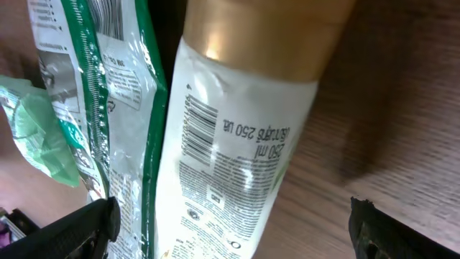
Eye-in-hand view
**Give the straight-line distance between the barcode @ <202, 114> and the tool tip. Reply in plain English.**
The distance separating the barcode @ <202, 114> from the fingertips is 4.5 centimetres.

